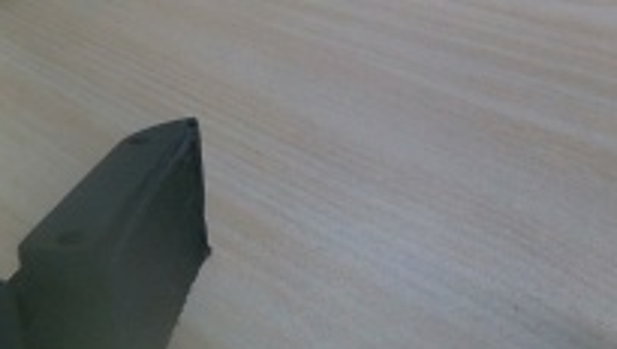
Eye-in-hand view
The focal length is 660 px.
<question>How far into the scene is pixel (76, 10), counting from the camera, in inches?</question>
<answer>8.4</answer>
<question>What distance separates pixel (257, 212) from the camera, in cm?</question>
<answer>15.9</answer>
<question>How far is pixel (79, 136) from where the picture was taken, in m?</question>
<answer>0.184</answer>
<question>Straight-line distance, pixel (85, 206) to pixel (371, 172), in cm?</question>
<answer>9.1</answer>
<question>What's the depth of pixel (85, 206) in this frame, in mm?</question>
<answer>77</answer>
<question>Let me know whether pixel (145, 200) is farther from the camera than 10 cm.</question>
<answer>no</answer>
